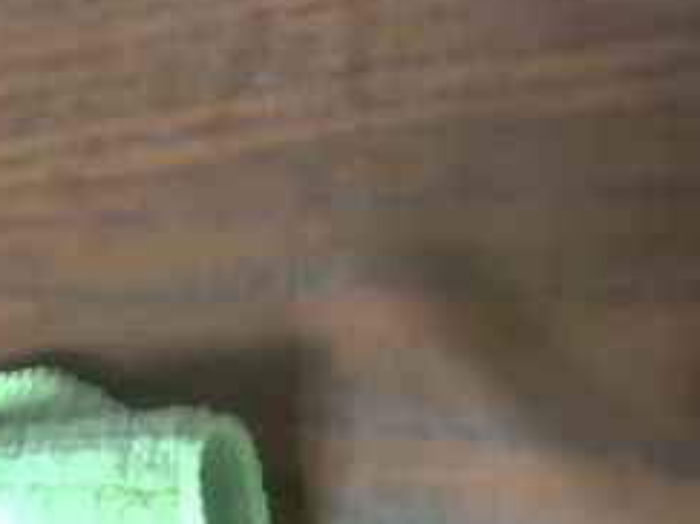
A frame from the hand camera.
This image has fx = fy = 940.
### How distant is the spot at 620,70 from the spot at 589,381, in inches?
2.0 inches

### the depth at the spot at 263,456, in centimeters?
17.0 centimeters

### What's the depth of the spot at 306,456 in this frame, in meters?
0.168 meters

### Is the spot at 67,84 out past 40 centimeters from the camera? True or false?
false

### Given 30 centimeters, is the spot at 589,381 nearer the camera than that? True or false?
true

